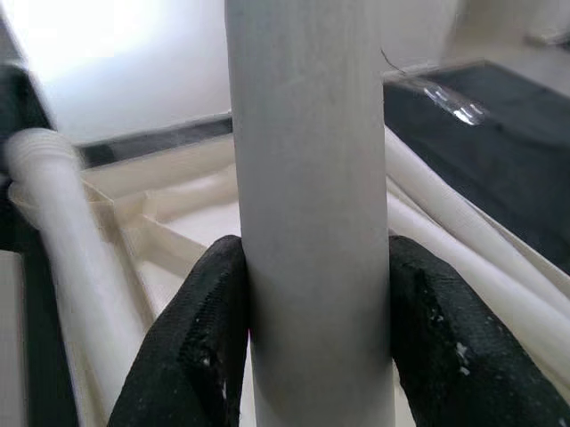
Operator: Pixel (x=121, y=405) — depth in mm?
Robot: 56 mm, roughly.
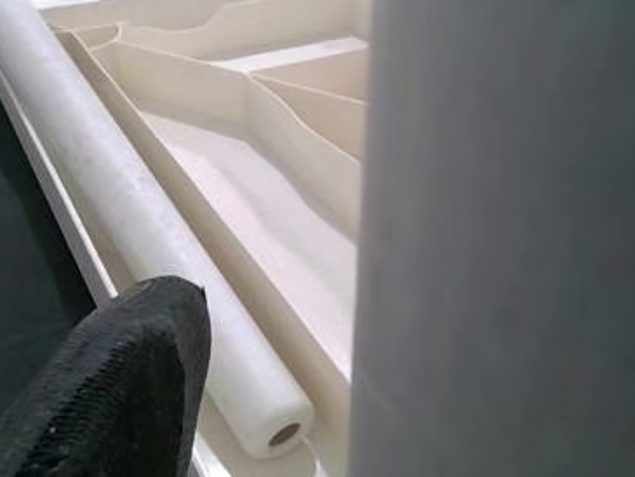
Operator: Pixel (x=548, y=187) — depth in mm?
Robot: 69 mm, roughly.
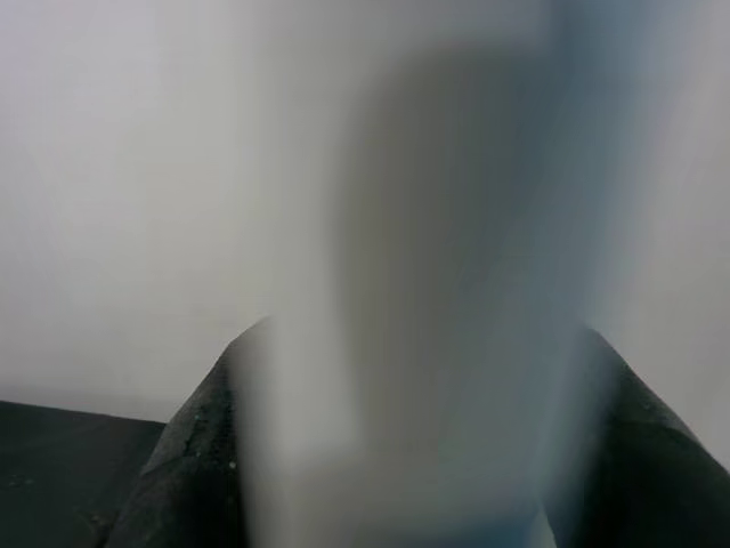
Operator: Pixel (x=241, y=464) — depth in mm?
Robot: 68 mm, roughly.
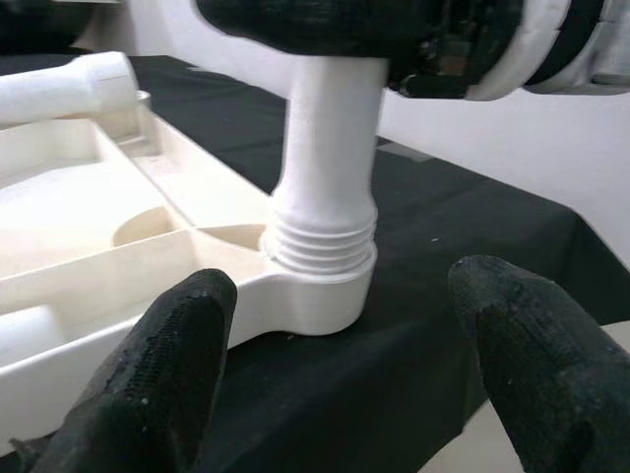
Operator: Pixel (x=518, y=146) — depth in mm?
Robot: 402 mm, roughly.
